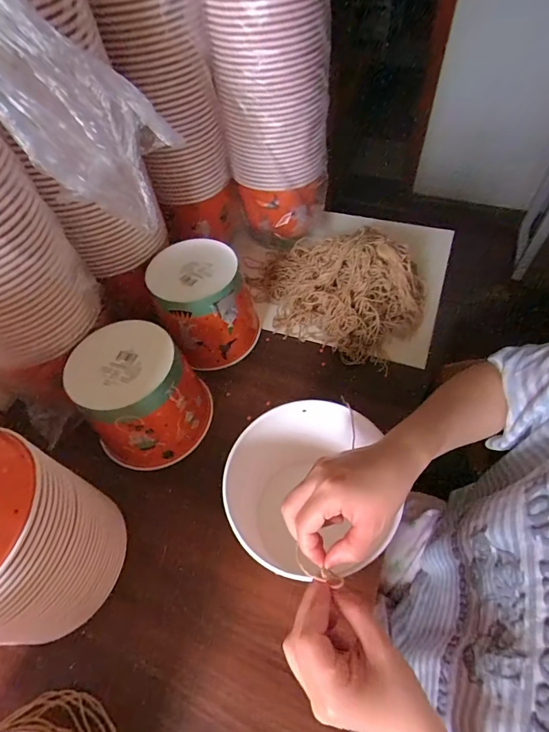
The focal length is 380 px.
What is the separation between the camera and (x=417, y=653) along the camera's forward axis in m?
0.413

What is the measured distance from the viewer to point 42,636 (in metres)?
0.394

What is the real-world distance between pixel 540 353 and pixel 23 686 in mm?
619

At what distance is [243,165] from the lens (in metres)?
0.641

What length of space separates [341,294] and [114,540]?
451 millimetres

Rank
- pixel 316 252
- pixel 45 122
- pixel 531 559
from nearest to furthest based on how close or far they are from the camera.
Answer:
1. pixel 531 559
2. pixel 45 122
3. pixel 316 252

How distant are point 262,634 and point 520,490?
0.960ft

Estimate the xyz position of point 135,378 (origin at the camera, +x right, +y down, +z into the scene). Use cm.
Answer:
(-16.4, 1.5, 45.3)

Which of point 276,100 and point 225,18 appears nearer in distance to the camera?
point 225,18

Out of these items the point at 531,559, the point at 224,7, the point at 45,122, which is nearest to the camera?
the point at 531,559

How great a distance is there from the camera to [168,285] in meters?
0.527

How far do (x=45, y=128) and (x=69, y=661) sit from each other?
0.520 metres

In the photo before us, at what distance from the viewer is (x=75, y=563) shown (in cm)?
37.3

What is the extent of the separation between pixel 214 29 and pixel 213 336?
39.7cm

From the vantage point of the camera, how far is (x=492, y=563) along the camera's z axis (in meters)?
0.333

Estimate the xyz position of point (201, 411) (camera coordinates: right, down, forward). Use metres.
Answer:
(-0.098, 0.062, 0.520)

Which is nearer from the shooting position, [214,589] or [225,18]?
[214,589]

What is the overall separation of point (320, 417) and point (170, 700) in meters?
0.315

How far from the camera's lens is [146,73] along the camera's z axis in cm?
51.3

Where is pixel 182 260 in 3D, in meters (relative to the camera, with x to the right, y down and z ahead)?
(-0.133, -0.153, 0.559)

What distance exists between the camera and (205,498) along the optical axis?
19.80 inches

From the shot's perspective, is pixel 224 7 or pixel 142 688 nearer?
pixel 142 688

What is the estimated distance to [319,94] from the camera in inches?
23.30
